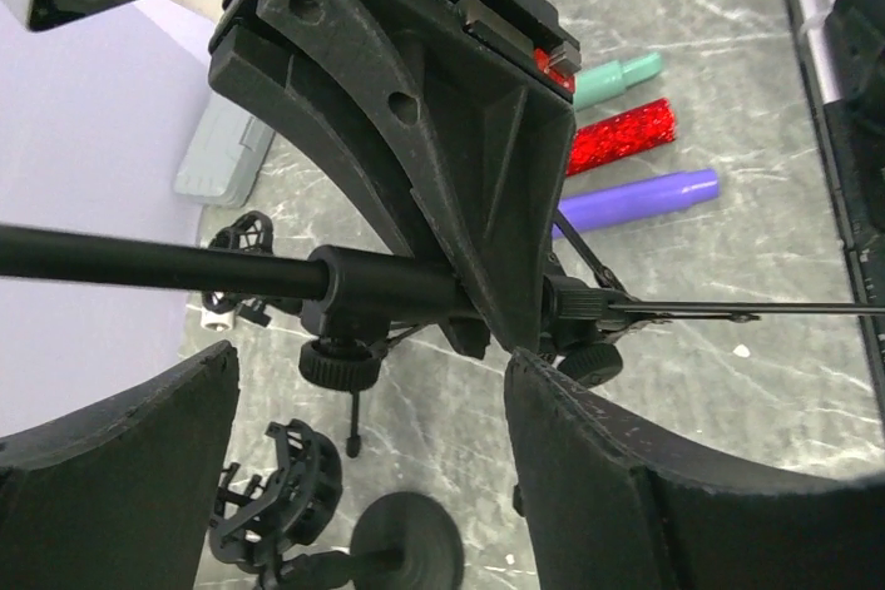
Locate any pole with one point. Write "missing" for anything that's not in the picture. -> x=114, y=261
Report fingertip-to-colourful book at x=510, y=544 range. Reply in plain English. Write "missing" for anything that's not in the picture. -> missing
How far apart are the jaw tips and the small round-base stand? Reply in plain English. Write "missing" for anything that's not in the picture. -> It measures 0.377 m.
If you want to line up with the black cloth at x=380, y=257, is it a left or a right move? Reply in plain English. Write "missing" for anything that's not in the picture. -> missing
